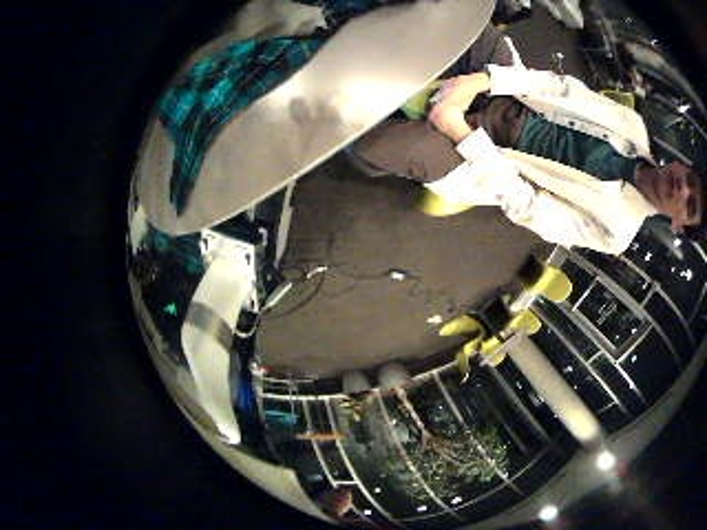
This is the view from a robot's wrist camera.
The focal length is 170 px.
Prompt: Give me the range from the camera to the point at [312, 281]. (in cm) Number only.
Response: 104.7

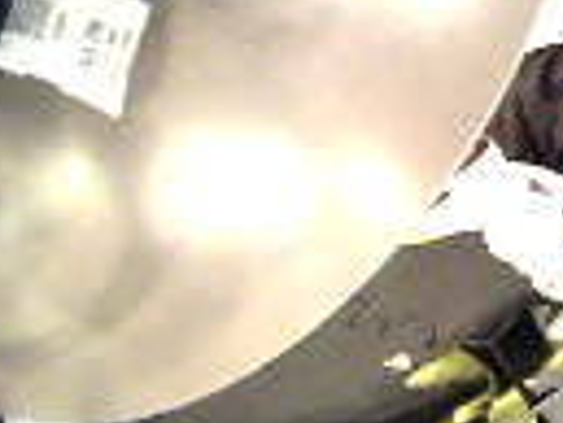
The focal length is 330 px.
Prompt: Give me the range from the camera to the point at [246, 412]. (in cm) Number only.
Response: 209.0

